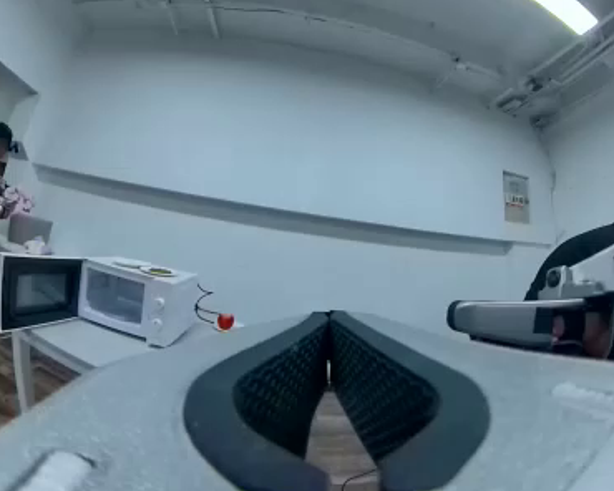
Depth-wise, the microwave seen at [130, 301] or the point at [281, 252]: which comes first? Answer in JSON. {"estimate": "microwave seen at [130, 301]"}
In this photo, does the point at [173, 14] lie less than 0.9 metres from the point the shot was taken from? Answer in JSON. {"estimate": false}
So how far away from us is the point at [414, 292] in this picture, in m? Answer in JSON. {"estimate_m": 2.17}
